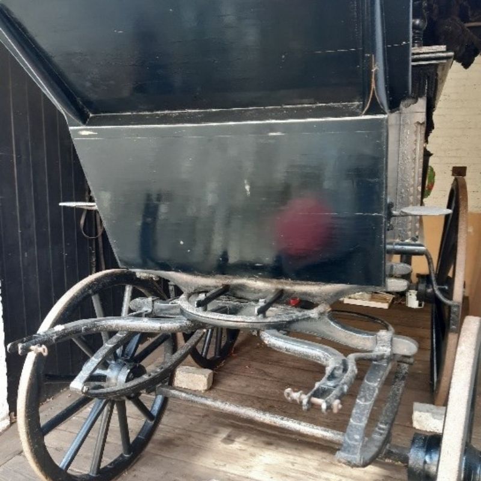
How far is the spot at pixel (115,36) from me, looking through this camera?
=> 2.29 m
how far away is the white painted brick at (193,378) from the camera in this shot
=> 3.81 m
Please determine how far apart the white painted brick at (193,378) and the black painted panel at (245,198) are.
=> 1.55 m
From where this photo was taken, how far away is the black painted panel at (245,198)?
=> 2.54 m
